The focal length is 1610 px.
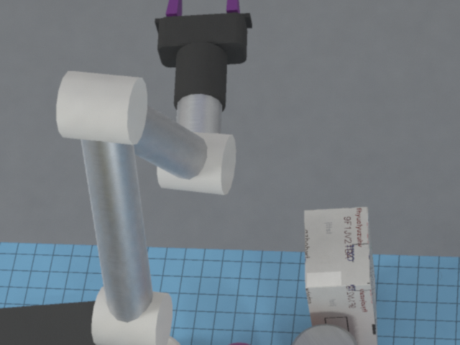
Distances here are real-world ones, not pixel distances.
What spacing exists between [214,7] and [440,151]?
55.9cm

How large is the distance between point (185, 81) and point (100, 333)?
11.23 inches

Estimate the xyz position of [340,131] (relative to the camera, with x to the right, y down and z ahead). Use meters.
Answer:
(0.201, -0.075, 2.935)

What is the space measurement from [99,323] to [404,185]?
125.4cm

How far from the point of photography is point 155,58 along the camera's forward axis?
10.128ft

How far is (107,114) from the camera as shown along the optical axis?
58.91 inches

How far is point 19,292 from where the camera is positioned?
1906 millimetres

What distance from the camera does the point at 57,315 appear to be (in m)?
1.872

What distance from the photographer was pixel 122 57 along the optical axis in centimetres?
309.8

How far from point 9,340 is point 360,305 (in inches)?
16.69

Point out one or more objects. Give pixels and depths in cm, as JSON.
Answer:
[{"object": "box", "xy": [341, 271], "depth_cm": 168.8}]

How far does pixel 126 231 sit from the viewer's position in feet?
5.247

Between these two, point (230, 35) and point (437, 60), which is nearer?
point (230, 35)

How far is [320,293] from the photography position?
169.1cm

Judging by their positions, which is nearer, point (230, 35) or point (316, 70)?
point (230, 35)

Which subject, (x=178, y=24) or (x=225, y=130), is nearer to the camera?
(x=178, y=24)

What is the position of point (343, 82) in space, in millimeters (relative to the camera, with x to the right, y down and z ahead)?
(210, -168, 2997)

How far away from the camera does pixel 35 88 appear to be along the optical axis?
10.112 feet
